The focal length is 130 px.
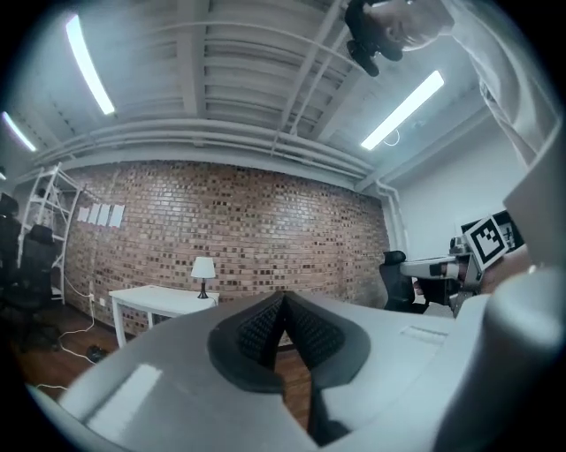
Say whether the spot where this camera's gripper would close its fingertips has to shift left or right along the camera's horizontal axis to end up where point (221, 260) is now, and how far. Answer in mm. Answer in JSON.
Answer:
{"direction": "left", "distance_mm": 665}

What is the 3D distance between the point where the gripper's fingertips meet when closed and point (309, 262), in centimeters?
164.4

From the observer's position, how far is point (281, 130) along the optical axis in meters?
1.46

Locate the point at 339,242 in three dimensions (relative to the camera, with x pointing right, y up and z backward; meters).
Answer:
(0.863, -0.250, -1.886)

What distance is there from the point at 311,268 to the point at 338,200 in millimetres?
1224

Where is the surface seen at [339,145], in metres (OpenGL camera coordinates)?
(0.988, 1.385, -1.966)

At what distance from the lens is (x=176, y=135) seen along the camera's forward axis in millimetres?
1200

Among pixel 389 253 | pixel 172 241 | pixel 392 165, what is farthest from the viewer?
pixel 392 165

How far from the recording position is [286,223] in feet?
5.61

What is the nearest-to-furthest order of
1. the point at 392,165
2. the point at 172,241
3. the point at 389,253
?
the point at 172,241 < the point at 389,253 < the point at 392,165

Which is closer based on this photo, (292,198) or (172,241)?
(172,241)

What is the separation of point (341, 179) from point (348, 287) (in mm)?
1869

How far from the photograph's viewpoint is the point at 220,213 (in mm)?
1490

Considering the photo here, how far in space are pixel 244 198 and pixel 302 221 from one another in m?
0.82

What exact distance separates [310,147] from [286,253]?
5.105 feet

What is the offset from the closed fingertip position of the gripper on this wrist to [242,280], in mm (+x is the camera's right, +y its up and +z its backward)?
(-434, -550, -1260)

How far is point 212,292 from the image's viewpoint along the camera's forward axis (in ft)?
4.05

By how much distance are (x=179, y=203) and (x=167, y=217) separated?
217 mm

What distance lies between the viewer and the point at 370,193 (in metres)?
2.45

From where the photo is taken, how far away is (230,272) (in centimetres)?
135.5

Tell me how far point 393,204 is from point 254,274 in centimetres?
273.9

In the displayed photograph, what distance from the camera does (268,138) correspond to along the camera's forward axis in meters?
1.78

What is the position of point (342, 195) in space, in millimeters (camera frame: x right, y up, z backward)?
(1078, 534, -2187)

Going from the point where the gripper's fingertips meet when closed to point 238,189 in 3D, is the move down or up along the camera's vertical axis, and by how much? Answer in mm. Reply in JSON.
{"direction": "up", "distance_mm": 525}

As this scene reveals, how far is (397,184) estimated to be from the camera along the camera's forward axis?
2.07 meters

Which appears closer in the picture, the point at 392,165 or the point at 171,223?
the point at 171,223

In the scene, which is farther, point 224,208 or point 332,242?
point 332,242
